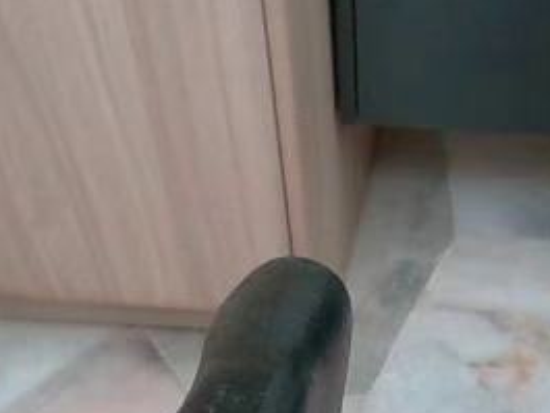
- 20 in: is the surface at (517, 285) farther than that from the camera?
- Yes
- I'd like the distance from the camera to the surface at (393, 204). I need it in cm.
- 117.0 cm
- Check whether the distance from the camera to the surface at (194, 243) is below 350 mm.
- No
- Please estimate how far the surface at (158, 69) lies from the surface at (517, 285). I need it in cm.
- 53.0 cm
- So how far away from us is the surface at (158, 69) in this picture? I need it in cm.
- 72.6 cm
